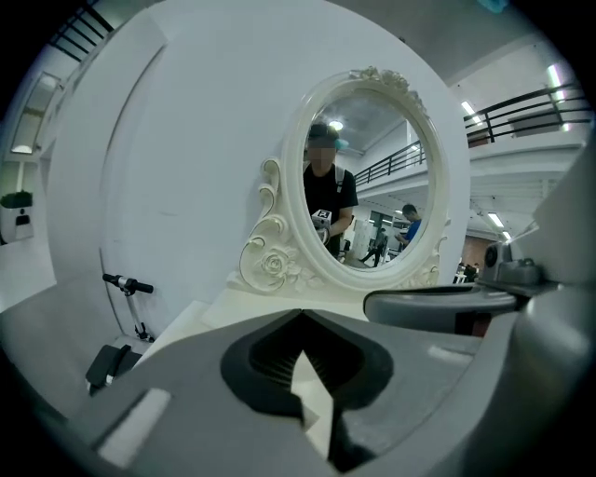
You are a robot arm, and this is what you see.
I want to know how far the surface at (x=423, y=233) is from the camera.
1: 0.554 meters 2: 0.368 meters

2

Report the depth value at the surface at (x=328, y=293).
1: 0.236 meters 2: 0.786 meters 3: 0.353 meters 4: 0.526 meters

3

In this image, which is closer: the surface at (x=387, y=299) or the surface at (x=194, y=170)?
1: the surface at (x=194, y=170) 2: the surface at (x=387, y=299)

2

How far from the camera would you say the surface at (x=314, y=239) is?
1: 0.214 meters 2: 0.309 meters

2

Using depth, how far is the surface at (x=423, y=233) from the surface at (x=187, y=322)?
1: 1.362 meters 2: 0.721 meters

2

